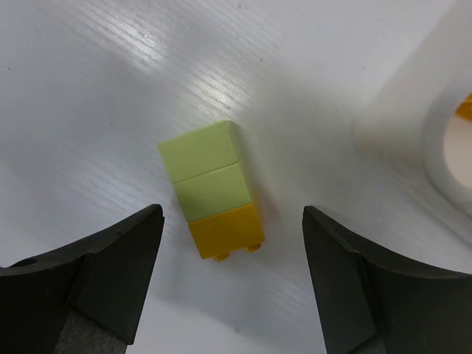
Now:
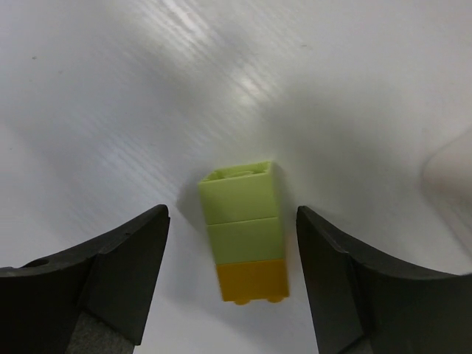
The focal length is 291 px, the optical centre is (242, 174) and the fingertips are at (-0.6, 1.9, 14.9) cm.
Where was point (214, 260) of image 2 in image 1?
[186, 219]
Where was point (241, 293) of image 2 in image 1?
[218, 248]
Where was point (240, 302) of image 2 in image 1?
[219, 257]
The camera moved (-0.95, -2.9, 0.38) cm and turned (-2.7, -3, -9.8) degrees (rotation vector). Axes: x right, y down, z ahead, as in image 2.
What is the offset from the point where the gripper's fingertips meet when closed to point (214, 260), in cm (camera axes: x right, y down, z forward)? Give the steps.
Same point in image 1: (186, 219)
Lens distortion: small
Without the rotation = (186, 219) rotated by (2.7, 3, 9.8) degrees = (196, 196)
Disparity in y = 196 − 260 = -64 px
Pixels from centre = 196 − 174 = 22 px
Depth = (focal length × move down − pixels from centre × move ahead) ÷ disparity = (291 × (-2.9) − 22 × 0.38) ÷ (-64) = (-843.9 − 8.36) ÷ (-64) = -852.26 ÷ (-64) = 13.3 cm
Right of the camera = (x − centre x) × depth ÷ focal length = (214 − 242) × 13.3 ÷ 291 = -1.3 cm
Down from the camera = (y − centre y) × depth ÷ focal length = (260 − 174) × 13.3 ÷ 291 = 3.9 cm
Offset = (right, down, depth) − fingertips = (-1.3, 3.9, 13.3) − (-0.6, 1.9, 14.9) = (-0.7, 2.0, -1.6) cm
Between the fingers? maybe
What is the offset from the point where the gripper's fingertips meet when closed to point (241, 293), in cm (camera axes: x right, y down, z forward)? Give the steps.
Same point in image 1: (218, 248)
Lens distortion: small
Without the rotation = (218, 248) rotated by (2.7, 3, 9.8) degrees = (222, 230)
Disparity in y = 230 − 293 = -63 px
Pixels from centre = 230 − 174 = 56 px
Depth = (focal length × move down − pixels from centre × move ahead) ÷ disparity = (291 × (-2.9) − 56 × 0.38) ÷ (-63) = (-843.9 − 21.28) ÷ (-63) = -865.18 ÷ (-63) = 13.7 cm
Right of the camera = (x − centre x) × depth ÷ focal length = (241 − 242) × 13.7 ÷ 291 = 0.0 cm
Down from the camera = (y − centre y) × depth ÷ focal length = (293 − 174) × 13.7 ÷ 291 = 5.6 cm
Offset = (right, down, depth) − fingertips = (0.0, 5.6, 13.7) − (-0.6, 1.9, 14.9) = (0.6, 3.7, -1.2) cm
Between the fingers? maybe
